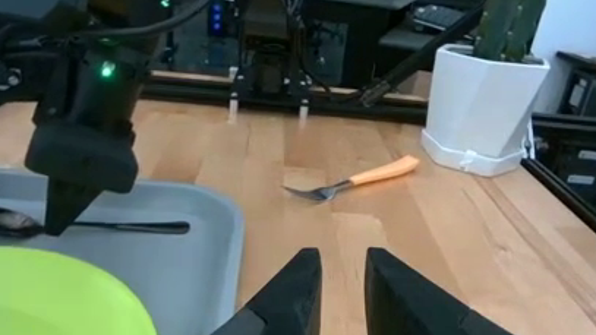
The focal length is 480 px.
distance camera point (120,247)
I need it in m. 0.390
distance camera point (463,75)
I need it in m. 0.588
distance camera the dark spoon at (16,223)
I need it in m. 0.389
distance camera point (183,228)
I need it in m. 0.420
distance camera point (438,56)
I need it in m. 0.620
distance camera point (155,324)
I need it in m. 0.319
